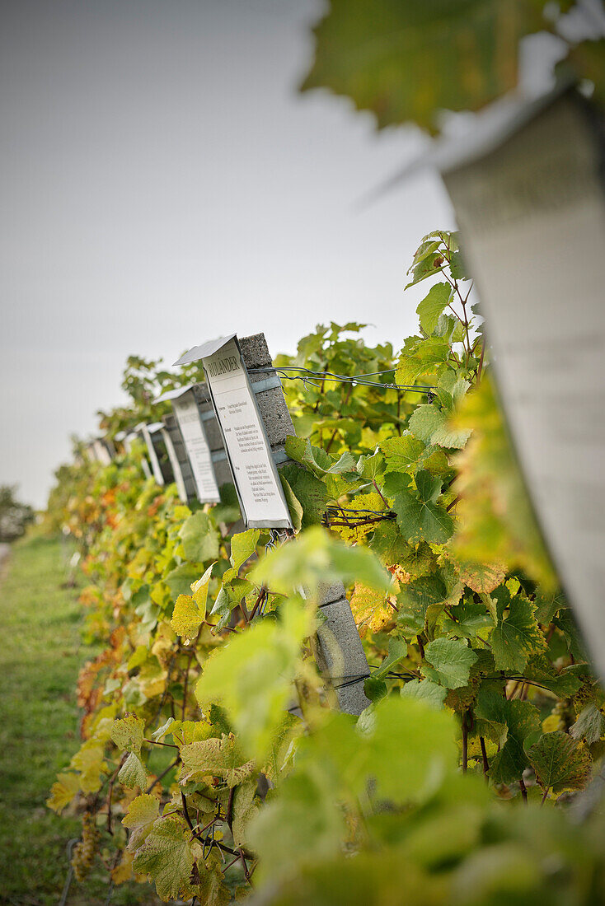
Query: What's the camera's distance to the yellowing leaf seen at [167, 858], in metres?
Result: approx. 1.099 metres
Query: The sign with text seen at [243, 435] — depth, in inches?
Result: approx. 49.7 inches
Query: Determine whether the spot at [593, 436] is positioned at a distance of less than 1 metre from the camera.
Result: yes
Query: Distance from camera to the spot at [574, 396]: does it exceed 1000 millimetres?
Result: no
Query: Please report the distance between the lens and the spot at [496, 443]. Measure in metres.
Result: approx. 0.632 metres
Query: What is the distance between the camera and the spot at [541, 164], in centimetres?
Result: approx. 57.3 centimetres
